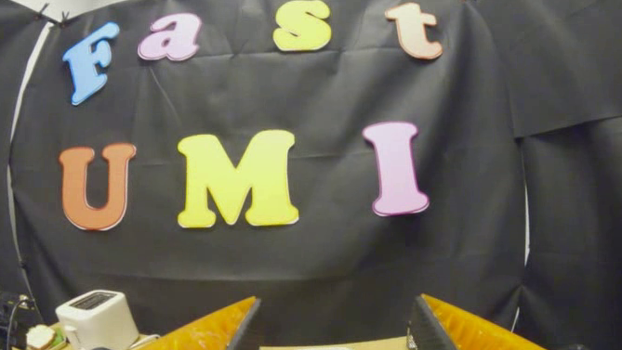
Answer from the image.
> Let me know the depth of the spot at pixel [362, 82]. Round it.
91 cm
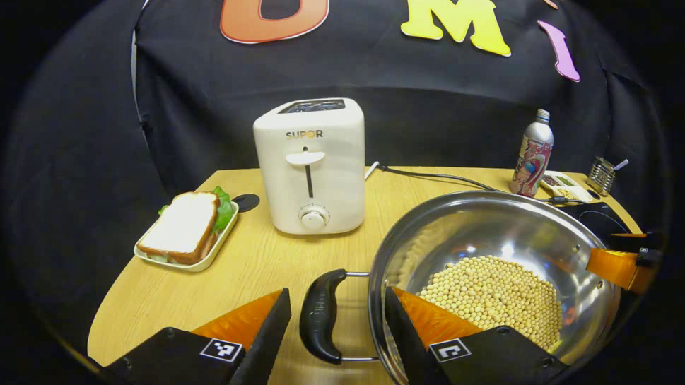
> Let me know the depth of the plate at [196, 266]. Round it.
19 cm
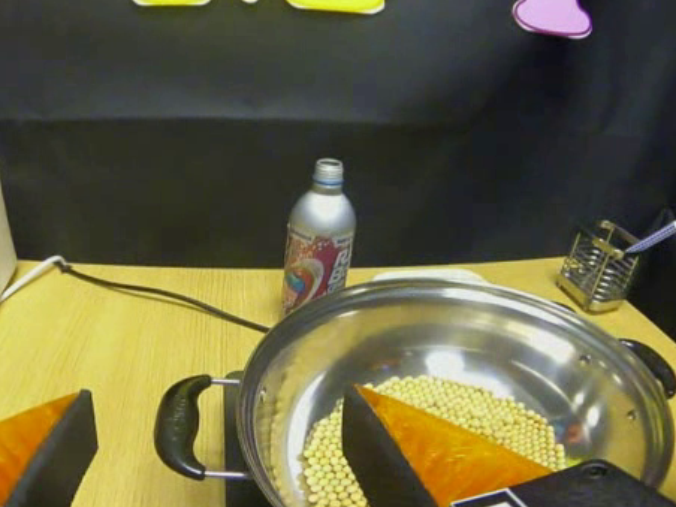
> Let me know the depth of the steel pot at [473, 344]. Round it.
37 cm
